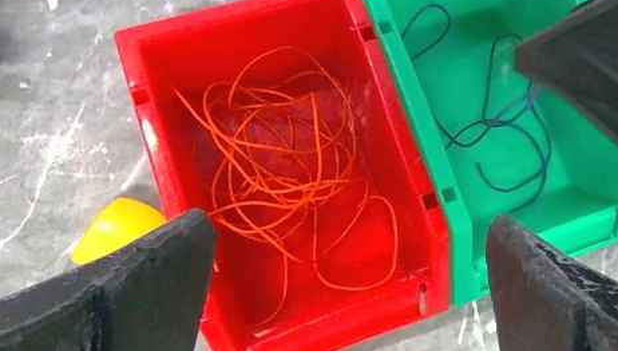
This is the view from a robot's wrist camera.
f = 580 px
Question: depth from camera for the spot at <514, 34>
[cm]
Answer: 36.7 cm

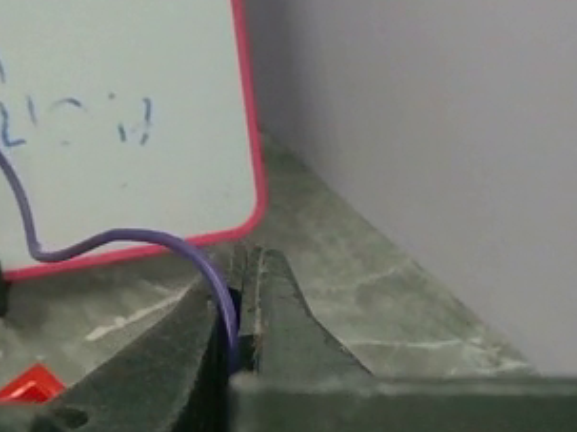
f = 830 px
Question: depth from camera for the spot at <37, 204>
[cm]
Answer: 48.4 cm

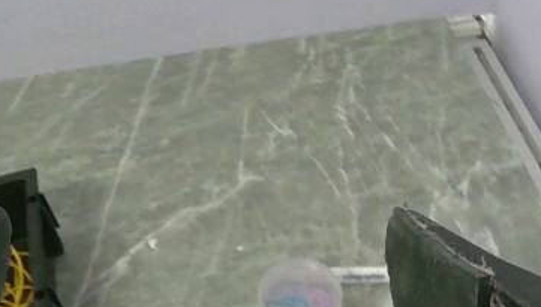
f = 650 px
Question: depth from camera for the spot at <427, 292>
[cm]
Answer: 12.1 cm

